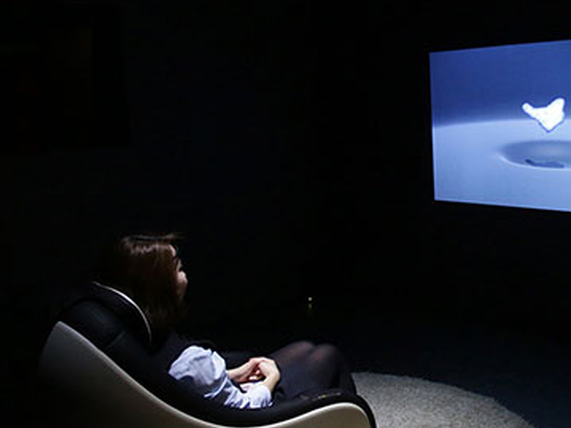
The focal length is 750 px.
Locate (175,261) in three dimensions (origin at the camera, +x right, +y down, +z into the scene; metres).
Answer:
(-0.37, 0.16, 2.54)

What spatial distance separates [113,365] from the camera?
7.03 feet

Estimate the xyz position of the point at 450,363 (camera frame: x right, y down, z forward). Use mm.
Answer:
(992, 898, 4378)

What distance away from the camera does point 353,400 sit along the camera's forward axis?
8.57 ft

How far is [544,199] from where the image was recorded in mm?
4681

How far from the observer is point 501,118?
4.84 m

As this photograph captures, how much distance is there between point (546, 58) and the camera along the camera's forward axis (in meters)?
4.54

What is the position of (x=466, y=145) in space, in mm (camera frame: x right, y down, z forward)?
(1249, -472, 5092)

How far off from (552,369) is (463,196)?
4.85 feet

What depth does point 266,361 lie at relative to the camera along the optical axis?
2.93 m

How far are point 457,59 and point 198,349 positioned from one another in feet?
10.7

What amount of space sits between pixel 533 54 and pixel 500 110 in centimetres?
42

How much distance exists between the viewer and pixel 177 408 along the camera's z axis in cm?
221

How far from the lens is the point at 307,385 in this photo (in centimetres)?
286

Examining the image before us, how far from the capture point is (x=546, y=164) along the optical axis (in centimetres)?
464
